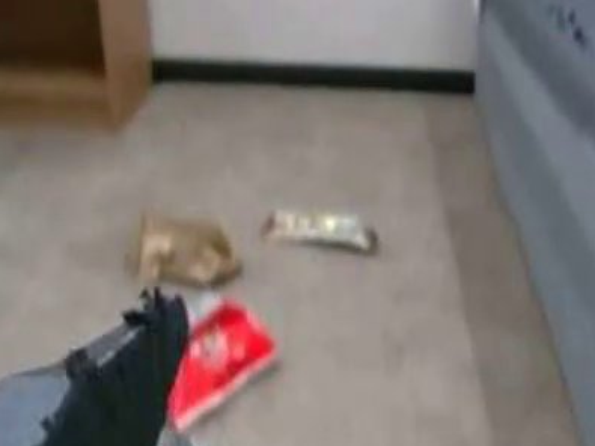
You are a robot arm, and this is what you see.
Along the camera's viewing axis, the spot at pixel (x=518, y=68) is 113.7cm out.
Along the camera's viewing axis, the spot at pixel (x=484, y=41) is 147.3cm out.
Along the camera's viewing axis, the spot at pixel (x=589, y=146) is 76.4cm out.
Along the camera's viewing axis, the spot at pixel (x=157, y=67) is 197.7cm out.
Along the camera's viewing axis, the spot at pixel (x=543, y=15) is 106.5cm out.
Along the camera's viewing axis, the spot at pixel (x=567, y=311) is 89.9cm out.
